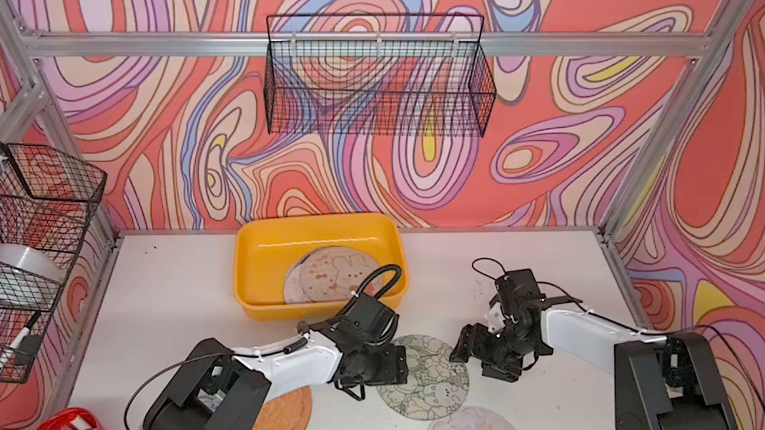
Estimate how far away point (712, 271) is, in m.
0.93
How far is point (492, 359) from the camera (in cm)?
88.6
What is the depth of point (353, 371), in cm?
76.0
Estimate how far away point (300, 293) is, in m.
1.09
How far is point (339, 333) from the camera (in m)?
0.74
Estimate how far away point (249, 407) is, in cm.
52.1
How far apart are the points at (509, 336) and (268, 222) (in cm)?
62.8
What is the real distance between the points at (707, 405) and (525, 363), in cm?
48.3
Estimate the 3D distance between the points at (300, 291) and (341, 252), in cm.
14.2
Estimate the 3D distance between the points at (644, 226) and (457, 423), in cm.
62.8
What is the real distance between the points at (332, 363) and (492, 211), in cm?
71.7
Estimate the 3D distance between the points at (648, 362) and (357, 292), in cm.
39.8
